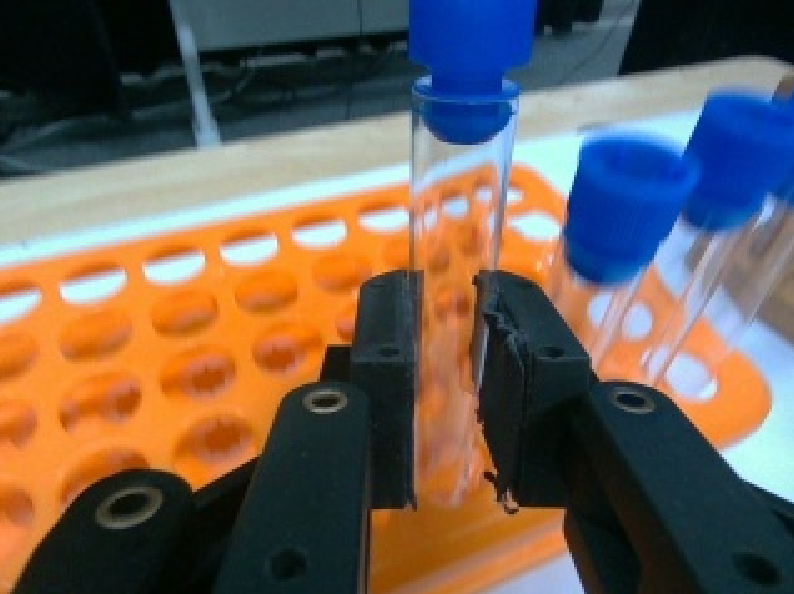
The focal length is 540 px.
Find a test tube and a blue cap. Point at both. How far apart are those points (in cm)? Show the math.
Test tube: pixel (470, 36), depth: about 5.5 cm
Blue cap: pixel (635, 180), depth: about 7.4 cm
Offset across the image: about 2.7 cm
Depth offset = 7.4 - 5.5 = 1.9 cm
Total distance = sqrt(offset across the image^2 + depth offset^2) = sqrt(2.7^2 + 1.9^2) = 3.3 cm
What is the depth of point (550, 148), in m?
0.319
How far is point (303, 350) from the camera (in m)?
0.140
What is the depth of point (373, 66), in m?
2.003
